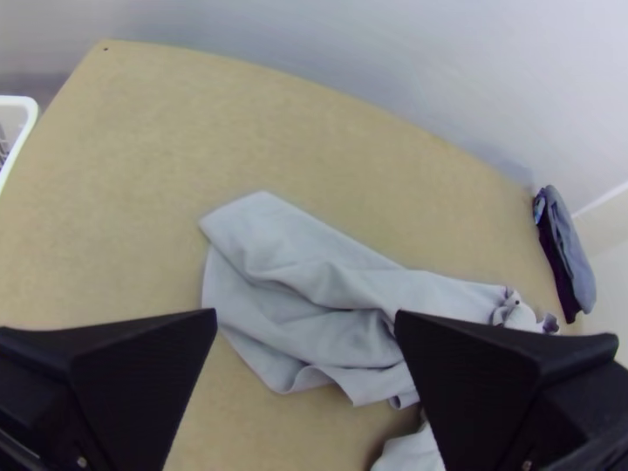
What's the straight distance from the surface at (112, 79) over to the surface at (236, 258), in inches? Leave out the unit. 11.4
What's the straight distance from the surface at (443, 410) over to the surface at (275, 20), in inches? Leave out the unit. 19.9
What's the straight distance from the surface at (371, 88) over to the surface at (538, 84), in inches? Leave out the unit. 14.5
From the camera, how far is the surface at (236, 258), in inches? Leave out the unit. 10.6
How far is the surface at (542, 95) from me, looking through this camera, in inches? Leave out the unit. 17.8
